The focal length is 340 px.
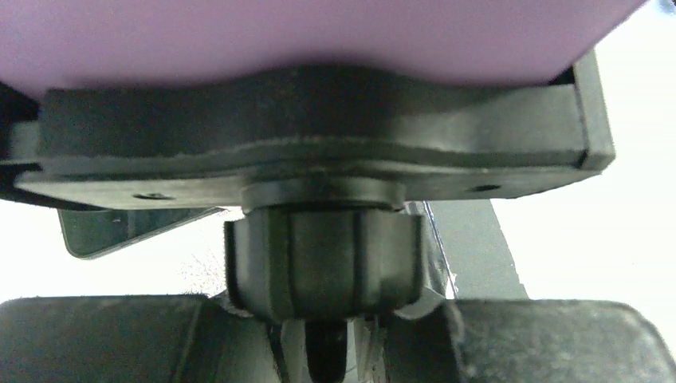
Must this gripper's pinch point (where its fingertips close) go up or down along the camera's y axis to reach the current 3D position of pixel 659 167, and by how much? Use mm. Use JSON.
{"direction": "up", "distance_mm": 47}

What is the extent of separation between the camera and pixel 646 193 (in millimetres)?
325

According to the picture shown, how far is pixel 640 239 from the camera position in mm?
302

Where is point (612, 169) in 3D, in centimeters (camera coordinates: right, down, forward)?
(26.7, -2.5, 33.1)

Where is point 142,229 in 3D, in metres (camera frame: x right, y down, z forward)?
(-0.140, 0.024, 0.241)

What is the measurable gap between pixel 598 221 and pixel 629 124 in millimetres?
137

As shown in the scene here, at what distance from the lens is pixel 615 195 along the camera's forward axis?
319mm

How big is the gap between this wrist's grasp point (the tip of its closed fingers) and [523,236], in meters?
0.209

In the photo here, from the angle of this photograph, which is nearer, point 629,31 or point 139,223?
point 139,223

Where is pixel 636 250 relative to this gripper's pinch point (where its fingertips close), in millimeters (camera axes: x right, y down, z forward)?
(262, 30, 147)

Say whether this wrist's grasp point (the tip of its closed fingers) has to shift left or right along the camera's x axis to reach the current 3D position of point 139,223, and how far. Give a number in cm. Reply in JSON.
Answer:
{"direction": "left", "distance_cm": 14.0}

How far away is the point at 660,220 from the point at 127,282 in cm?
45.0

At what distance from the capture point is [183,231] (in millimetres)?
251

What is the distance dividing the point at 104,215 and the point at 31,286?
0.199 ft

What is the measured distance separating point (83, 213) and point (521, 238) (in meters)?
0.336

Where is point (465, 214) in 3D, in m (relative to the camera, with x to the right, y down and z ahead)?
(0.105, 0.016, 0.286)

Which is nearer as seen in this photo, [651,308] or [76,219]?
[76,219]

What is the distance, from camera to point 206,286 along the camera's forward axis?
0.238 metres

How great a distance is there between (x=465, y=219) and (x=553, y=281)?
85 millimetres

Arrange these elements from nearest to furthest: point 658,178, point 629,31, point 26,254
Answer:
point 26,254, point 658,178, point 629,31

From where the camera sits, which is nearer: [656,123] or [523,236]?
[523,236]

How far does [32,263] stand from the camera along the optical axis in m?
0.228

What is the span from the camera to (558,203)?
0.306 metres

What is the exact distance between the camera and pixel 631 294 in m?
0.279

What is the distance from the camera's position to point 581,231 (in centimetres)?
29.7

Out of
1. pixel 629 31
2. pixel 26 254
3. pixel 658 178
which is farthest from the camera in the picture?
pixel 629 31

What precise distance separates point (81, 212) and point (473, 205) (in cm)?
29.9
